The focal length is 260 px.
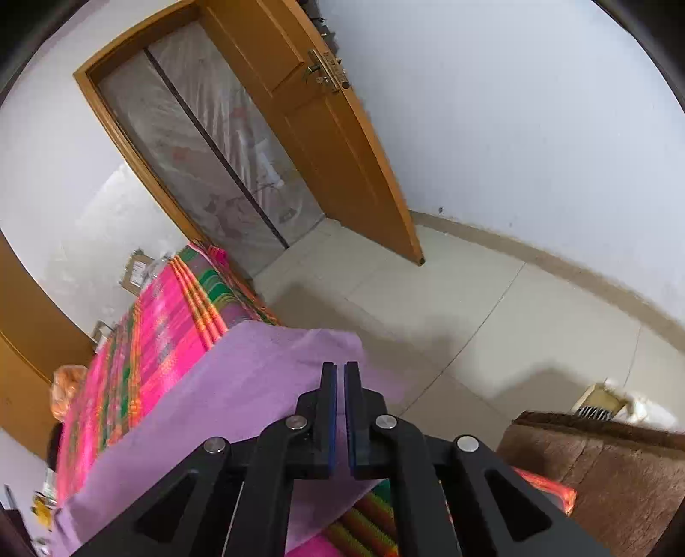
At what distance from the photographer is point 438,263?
1.130m

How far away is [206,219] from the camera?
4.929 feet

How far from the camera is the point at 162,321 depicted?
0.323m

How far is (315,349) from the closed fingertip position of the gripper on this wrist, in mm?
34

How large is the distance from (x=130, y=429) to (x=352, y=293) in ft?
3.754

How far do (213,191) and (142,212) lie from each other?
1.716 feet

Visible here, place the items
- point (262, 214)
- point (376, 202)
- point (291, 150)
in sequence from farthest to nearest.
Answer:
point (262, 214), point (291, 150), point (376, 202)

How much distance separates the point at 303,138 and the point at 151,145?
0.982 metres

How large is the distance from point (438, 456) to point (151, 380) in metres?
0.297

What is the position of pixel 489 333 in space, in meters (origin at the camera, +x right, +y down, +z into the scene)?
(0.527, 0.112, 0.811)

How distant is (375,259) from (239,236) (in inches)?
37.73

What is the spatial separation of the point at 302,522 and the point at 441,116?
3.551 feet

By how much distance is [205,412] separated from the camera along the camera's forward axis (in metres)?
0.136

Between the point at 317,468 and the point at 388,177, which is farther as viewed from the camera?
the point at 388,177

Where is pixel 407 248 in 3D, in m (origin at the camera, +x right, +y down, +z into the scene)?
(0.310, -0.244, 1.164)

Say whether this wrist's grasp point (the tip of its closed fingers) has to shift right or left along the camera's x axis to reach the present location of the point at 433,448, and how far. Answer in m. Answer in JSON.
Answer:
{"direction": "right", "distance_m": 0.027}

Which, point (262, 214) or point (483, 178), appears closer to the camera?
point (483, 178)

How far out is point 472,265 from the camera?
3.377 ft

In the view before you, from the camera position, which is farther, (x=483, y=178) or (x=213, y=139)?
(x=213, y=139)

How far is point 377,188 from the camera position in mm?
997

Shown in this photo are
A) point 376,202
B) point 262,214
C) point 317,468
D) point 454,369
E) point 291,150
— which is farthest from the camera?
point 262,214

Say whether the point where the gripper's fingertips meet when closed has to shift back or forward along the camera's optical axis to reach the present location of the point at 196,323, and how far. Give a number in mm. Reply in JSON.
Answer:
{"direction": "forward", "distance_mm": 127}

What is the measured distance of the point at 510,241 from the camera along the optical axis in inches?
35.40

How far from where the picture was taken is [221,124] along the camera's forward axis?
129.3 cm

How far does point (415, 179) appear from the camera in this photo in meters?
1.152

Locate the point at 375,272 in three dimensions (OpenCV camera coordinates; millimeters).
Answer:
(179, -146, 1301)

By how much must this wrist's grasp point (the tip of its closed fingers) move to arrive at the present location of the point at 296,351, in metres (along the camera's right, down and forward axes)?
(-0.028, -0.006, 0.028)
